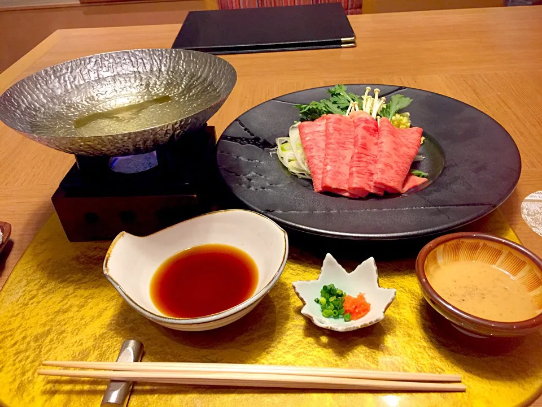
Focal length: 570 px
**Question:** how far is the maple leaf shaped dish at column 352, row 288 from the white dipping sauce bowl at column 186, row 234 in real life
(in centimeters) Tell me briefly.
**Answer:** Roughly 13.7 centimeters.

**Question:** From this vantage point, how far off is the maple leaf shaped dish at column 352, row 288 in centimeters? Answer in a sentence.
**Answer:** I'd say 42.0 centimeters.

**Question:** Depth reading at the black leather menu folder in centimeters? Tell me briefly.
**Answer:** Depth: 84.9 centimeters.

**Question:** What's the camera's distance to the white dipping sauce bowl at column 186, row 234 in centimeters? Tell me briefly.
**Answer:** 45.8 centimeters or so.

